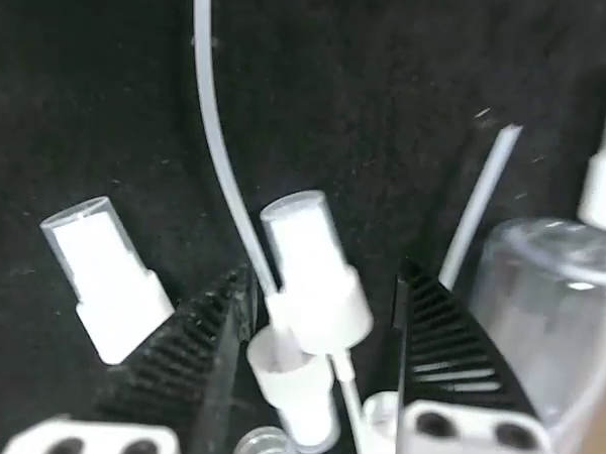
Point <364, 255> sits 0.142 m from the camera.
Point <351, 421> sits 0.163 m from the camera.
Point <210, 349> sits 0.101 m from the camera.
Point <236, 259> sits 0.140 m from the camera.
